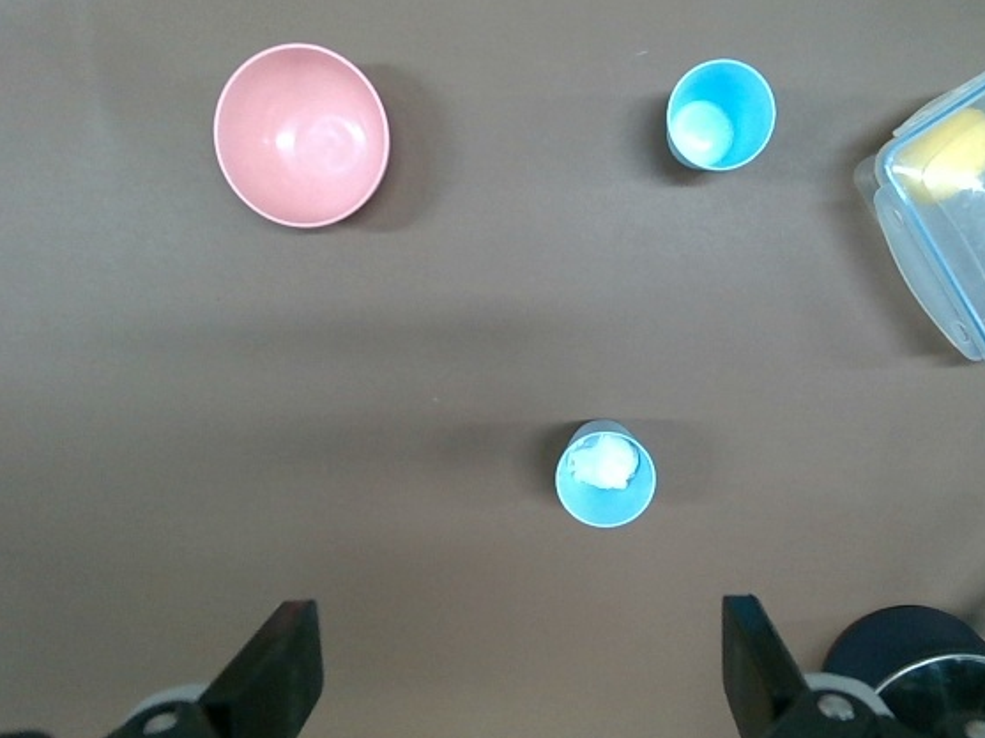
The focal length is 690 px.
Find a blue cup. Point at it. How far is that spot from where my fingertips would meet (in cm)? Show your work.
Where the fingertips would meet: at (523, 606), depth ~ 16.4 cm
Blue cup: at (724, 105), depth ~ 54.9 cm
Ahead = object depth - fingertip depth = 54.9 - 16.4 = 38.5 cm
Right of the fingertips ~ 13.6 cm
Down from the fingertips ~ -26.2 cm
Total distance = sqrt(ahead**2 + right**2 + down**2) = sqrt(38.5**2 + 13.6**2 + (-26.2)**2) = 48.5 cm
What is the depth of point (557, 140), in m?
0.567
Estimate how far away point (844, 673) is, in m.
0.596
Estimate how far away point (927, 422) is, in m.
0.597
